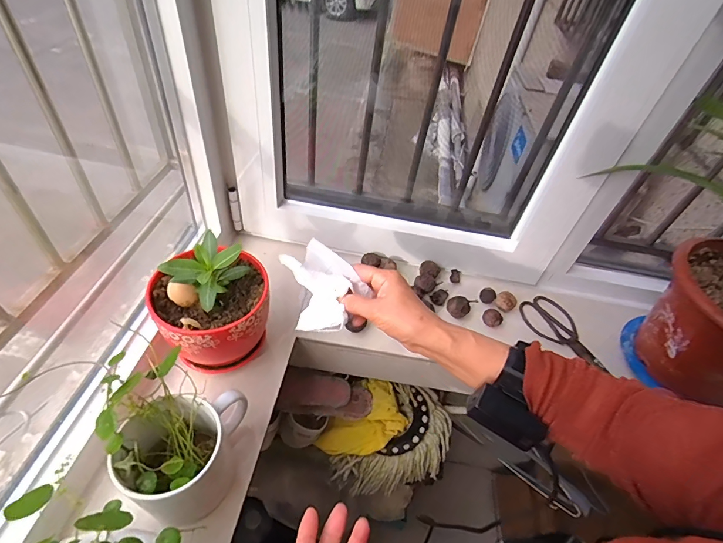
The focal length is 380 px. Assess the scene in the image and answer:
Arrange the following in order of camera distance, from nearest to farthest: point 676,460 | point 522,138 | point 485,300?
point 676,460 → point 485,300 → point 522,138

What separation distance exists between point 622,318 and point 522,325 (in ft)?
0.75

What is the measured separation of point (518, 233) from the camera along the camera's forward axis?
0.68m

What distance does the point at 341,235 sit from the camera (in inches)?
28.19

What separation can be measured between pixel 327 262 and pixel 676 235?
4.075 feet

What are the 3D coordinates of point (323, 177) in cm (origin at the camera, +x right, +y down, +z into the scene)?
(-9.6, -23.4, 95.6)

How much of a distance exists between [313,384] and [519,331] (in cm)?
37.2

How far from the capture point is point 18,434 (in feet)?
1.72

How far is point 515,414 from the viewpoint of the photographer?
36.1 cm

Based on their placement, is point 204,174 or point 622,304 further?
point 622,304

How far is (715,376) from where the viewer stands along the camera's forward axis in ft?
1.64

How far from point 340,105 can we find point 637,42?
52.4 cm

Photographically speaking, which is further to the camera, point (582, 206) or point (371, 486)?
point (371, 486)

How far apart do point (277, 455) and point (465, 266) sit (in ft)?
1.82

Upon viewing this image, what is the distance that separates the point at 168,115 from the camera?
55.1cm

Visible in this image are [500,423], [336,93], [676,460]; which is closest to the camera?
[676,460]

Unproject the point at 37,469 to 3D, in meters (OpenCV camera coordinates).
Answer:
(-0.338, 0.207, 0.401)

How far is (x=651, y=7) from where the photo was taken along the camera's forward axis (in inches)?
15.97

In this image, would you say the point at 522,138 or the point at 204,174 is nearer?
the point at 204,174

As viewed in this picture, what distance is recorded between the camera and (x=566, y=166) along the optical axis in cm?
55.3

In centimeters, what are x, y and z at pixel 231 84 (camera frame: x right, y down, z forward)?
(-18.4, -26.5, 54.5)

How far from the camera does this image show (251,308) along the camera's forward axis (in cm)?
49.6

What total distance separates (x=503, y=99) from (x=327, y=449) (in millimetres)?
1529
